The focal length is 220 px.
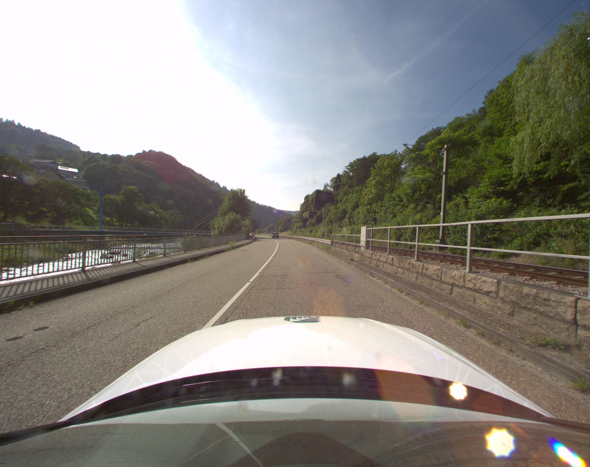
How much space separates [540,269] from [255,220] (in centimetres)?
6229

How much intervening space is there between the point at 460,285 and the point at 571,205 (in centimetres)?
1275

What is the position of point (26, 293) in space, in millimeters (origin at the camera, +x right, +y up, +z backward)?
(-6217, -1367, -5030)

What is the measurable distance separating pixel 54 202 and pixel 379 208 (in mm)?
98345

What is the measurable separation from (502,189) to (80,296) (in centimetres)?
2084

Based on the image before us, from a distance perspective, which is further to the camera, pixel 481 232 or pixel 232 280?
pixel 481 232

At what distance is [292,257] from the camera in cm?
1425

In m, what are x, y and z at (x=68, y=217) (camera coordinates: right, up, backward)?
(-78.01, 4.90, -74.62)

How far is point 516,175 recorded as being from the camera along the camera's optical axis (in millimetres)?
13364

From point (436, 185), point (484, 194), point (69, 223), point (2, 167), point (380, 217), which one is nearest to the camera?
point (484, 194)

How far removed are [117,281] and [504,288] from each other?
9.97m

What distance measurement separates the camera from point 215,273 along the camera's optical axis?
8536mm

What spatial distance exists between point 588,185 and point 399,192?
20.4 metres

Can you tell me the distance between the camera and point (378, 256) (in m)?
9.13

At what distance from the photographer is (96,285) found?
251 inches

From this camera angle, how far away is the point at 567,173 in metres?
12.5

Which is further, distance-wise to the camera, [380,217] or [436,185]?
[380,217]

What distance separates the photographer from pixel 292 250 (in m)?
20.4

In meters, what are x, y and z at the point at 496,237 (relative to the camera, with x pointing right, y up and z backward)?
(10.62, -0.30, -11.89)

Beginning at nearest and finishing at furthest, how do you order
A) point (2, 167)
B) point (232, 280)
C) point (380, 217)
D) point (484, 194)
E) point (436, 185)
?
point (232, 280) < point (484, 194) < point (436, 185) < point (380, 217) < point (2, 167)

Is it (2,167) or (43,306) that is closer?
(43,306)

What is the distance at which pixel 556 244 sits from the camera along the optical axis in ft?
29.6

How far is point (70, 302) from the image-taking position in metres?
5.00
